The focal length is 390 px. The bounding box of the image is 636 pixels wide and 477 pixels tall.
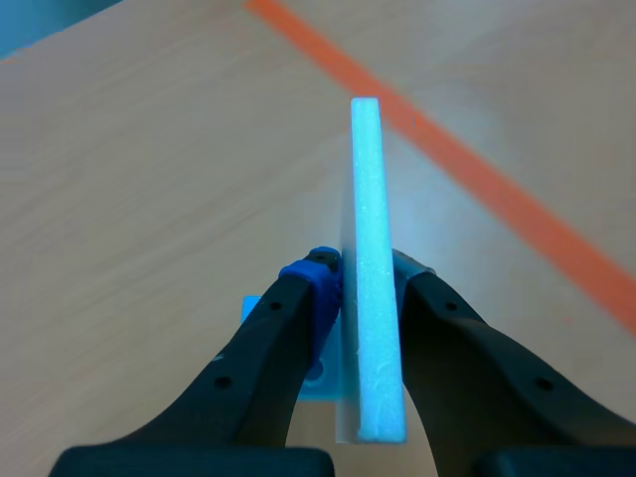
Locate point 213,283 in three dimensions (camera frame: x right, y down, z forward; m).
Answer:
(-0.053, 0.018, 0.191)

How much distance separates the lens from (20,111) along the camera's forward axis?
0.286 m

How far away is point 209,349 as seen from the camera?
0.175m

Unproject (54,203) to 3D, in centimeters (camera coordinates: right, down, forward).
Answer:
(-16.2, -2.6, 23.4)

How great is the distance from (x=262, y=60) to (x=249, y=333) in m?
0.242

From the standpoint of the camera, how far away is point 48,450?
0.164m

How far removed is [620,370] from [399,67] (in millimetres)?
200

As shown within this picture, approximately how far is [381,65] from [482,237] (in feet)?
0.450

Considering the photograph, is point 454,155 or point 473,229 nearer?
point 473,229

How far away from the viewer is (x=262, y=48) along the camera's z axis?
0.915 ft

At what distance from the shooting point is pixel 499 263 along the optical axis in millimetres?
174

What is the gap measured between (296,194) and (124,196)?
0.104 metres

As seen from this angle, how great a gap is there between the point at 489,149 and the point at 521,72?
0.212 feet

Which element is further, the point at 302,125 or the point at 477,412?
the point at 302,125

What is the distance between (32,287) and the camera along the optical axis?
0.206m

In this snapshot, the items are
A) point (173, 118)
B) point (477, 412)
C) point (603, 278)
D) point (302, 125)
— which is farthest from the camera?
point (173, 118)

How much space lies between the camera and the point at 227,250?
0.653 ft

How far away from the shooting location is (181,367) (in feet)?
0.567

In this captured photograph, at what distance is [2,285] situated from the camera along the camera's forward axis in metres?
0.210

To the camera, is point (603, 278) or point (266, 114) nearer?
point (603, 278)

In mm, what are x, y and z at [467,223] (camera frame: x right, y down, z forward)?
(70, -11, 186)

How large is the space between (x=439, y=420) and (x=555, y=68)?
0.743ft

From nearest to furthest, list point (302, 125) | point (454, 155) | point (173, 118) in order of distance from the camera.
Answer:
point (454, 155) → point (302, 125) → point (173, 118)
